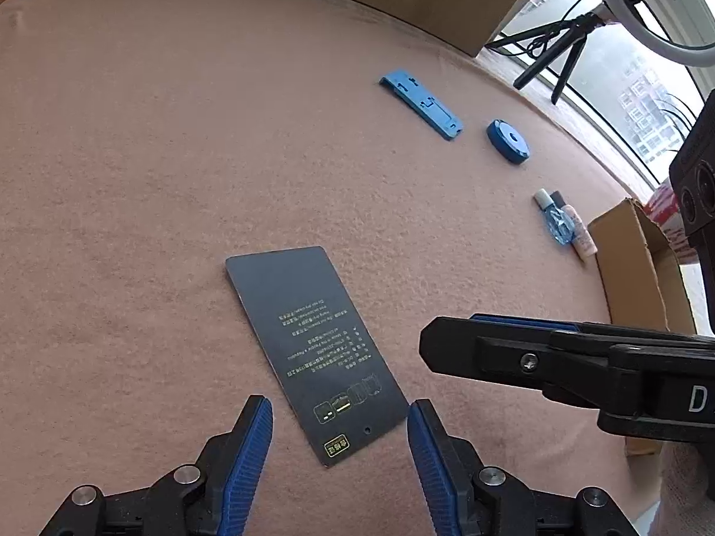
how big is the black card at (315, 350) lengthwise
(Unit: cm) 9.9cm
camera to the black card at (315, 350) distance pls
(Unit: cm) 15.9cm
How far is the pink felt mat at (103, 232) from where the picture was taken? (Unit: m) 0.136m
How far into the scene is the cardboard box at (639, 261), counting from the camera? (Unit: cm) 26.1cm
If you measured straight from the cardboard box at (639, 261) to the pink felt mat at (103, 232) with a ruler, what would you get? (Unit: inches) 16.3in
